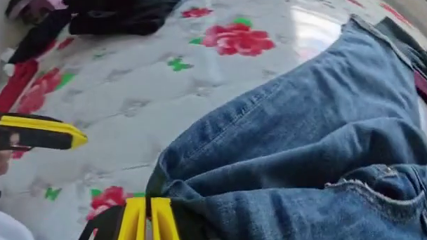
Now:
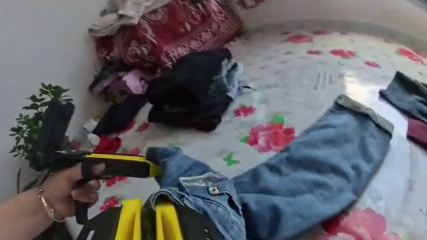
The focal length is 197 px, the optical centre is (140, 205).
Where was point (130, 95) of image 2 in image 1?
[52, 12]
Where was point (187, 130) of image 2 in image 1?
[118, 37]
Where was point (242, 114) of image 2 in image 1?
[193, 15]
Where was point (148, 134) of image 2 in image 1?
[70, 50]
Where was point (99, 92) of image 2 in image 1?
[16, 16]
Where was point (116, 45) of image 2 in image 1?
out of view
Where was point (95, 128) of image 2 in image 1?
[11, 56]
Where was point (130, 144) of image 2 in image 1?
[48, 65]
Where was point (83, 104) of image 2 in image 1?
out of view
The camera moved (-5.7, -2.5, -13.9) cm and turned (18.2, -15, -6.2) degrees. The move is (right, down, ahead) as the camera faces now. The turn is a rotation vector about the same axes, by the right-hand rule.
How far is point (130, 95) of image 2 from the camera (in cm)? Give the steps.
In image 1: (52, 12)
Lens distortion: too large to triangulate
Depth ≈ 101.9 cm
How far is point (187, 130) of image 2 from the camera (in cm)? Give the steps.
In image 1: (118, 37)
Lens distortion: too large to triangulate
Depth ≈ 65.2 cm
